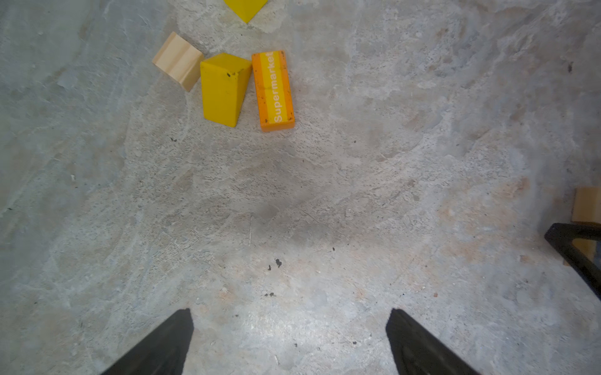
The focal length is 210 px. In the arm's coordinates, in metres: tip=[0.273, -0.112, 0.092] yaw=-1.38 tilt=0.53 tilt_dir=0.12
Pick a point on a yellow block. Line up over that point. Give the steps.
Yellow block: at (226, 71)
Where the gripper would land: (284, 269)
Error right in the image ≈ -0.044 m
Error up in the image ≈ 0.145 m
Image right, in the arm's axes = (cos(yaw), sin(yaw)) = (cos(-1.38), sin(-1.38)) = (0.190, -0.982)
Image up, in the arm's axes = (-sin(yaw), cos(yaw)) = (0.982, 0.190)
Move = error right · image right + error up · image up = -0.044 · (0.190, -0.982) + 0.145 · (0.982, 0.190) = (0.134, 0.071) m
Goal = tip + move = (0.273, -0.112) + (0.134, 0.071) = (0.407, -0.041) m
Distance to move = √(0.134² + 0.071²) = 0.152 m
Lined up already (within 0.02 m)? 0.152 ≥ 0.02, so no
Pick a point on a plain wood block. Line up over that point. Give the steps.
Plain wood block: at (178, 59)
Where the gripper would land: (284, 269)
Error right in the image ≈ -0.087 m
Error up in the image ≈ 0.163 m
Image right, in the arm's axes = (cos(yaw), sin(yaw)) = (cos(-1.38), sin(-1.38)) = (0.190, -0.982)
Image up, in the arm's axes = (-sin(yaw), cos(yaw)) = (0.982, 0.190)
Move = error right · image right + error up · image up = -0.087 · (0.190, -0.982) + 0.163 · (0.982, 0.190) = (0.144, 0.116) m
Goal = tip + move = (0.273, -0.112) + (0.144, 0.116) = (0.417, 0.004) m
Distance to move = √(0.144² + 0.116²) = 0.185 m
Lined up already (within 0.02 m)? 0.185 ≥ 0.02, so no
